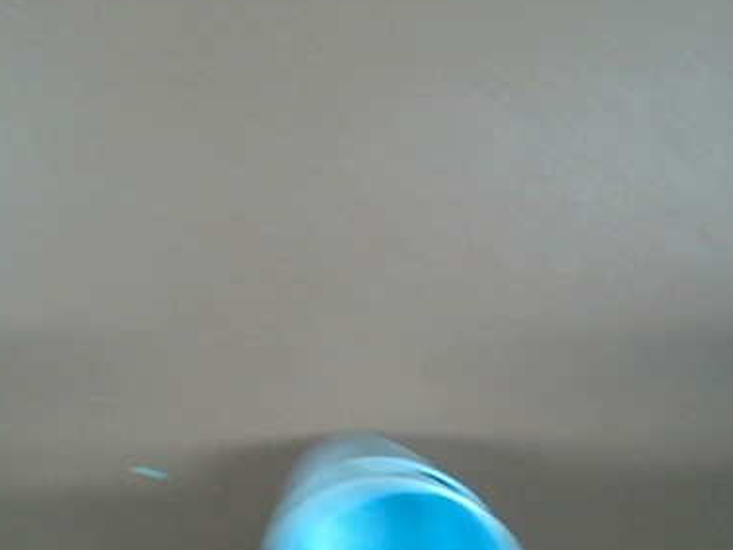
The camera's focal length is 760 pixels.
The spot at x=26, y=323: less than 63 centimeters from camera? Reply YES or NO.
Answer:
YES.
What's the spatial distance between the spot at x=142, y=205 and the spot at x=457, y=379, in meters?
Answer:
0.150
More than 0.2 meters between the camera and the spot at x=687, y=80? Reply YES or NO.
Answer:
YES.
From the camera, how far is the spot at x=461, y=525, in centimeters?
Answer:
29.2
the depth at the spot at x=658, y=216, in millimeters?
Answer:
331
